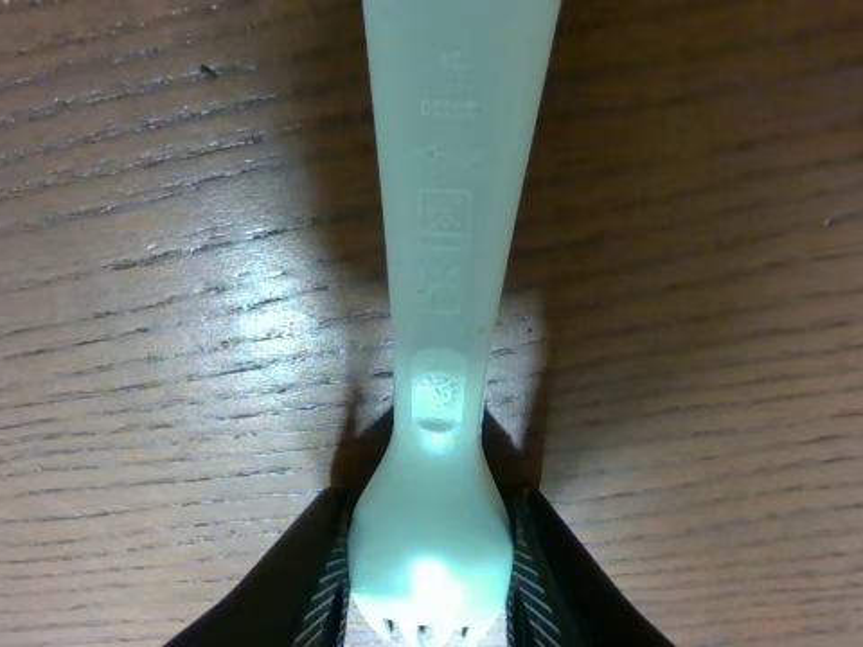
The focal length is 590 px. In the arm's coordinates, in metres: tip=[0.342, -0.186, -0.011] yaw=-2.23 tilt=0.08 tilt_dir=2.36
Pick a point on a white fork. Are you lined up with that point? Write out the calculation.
White fork: at (457, 51)
Spot straight below the gripper: (425, 535)
Offset right in the image ~ 0.003 m
Offset up in the image ~ 0.072 m
Image right, in the arm's axes = (cos(yaw), sin(yaw)) = (cos(-2.23), sin(-2.23)) = (-0.612, -0.790)
Image up, in the arm's axes = (-sin(yaw), cos(yaw)) = (0.790, -0.612)
Move = offset right * image right + offset up * image up = 0.003 * (-0.612, -0.790) + 0.072 * (0.790, -0.612) = (0.055, -0.046) m
Target = tip + move = (0.342, -0.186) + (0.055, -0.046) = (0.397, -0.232) m
Length of the move = sqrt(0.055**2 + (-0.046)**2) = 0.072 m
Lined up (within 0.02 m)? 0.072 >= 0.02, so no
